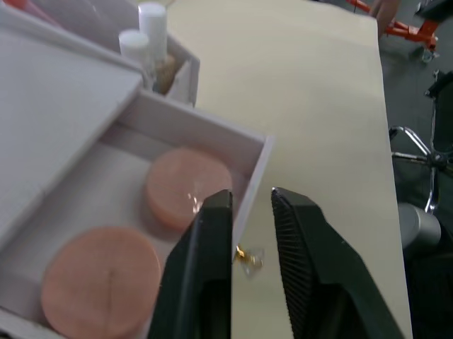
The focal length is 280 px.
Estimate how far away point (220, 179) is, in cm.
17.2
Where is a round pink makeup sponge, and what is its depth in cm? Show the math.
Pixel: (185, 176)
Edges: (152, 210), (212, 157)
Span in pixels = √((212 - 152)² + (210 - 157)²) = 80 px
Physical span ≈ 5.0 cm
Distance = focal length · physical span / span in pixels = 280 · 5.0 / 80 = 17.5 cm
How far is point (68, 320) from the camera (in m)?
0.118
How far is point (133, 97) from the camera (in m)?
0.174
